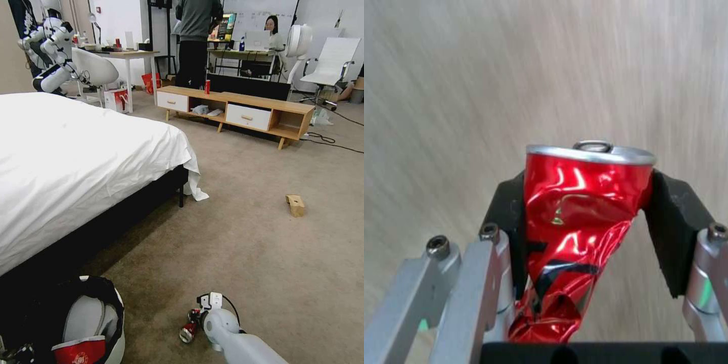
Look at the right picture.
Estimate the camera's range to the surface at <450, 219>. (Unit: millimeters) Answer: 212 mm.
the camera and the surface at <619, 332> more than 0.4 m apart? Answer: Nope.
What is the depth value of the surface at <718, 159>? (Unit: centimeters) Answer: 14.7 cm.
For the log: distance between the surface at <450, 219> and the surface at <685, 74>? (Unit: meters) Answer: 0.200 m.
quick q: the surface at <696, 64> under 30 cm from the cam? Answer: Yep.
